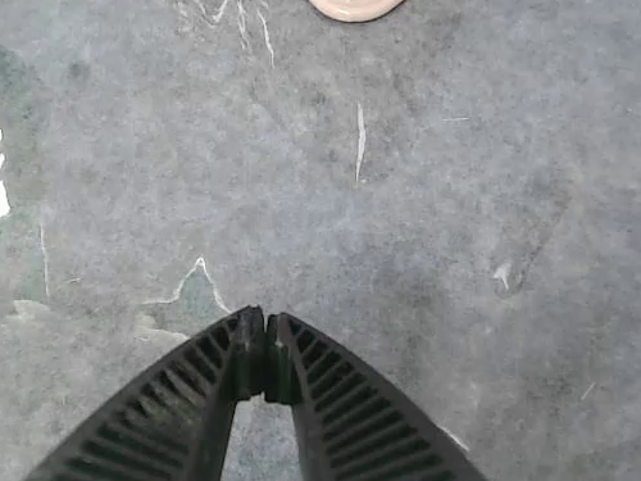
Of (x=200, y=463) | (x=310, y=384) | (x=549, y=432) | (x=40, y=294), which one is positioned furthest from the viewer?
(x=40, y=294)

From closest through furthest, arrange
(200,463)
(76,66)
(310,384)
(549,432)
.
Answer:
(200,463) < (310,384) < (549,432) < (76,66)

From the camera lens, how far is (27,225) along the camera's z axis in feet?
0.620

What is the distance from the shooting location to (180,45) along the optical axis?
0.207 metres

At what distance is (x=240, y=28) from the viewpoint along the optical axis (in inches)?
8.16

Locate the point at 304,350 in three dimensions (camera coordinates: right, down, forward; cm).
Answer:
(-0.3, 2.3, 12.1)

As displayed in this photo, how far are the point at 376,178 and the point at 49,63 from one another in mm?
129

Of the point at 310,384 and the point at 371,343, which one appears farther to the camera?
the point at 371,343

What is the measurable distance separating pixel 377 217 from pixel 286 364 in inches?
2.93

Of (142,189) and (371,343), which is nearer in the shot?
(371,343)

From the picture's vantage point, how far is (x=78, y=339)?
0.175 meters

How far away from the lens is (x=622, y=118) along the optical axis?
184mm

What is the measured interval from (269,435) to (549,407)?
0.245ft

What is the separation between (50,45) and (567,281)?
7.67 inches

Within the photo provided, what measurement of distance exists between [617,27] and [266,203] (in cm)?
12.9

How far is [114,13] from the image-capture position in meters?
0.214

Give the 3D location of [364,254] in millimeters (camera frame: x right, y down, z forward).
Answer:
(13, 4, 176)

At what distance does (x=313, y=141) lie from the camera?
190mm

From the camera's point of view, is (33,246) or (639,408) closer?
(639,408)

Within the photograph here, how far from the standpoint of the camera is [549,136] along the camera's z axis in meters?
0.184

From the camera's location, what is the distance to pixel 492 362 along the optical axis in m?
0.163

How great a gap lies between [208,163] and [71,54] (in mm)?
73

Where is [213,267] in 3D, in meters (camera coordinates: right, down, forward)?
(-0.033, 0.008, 0.179)
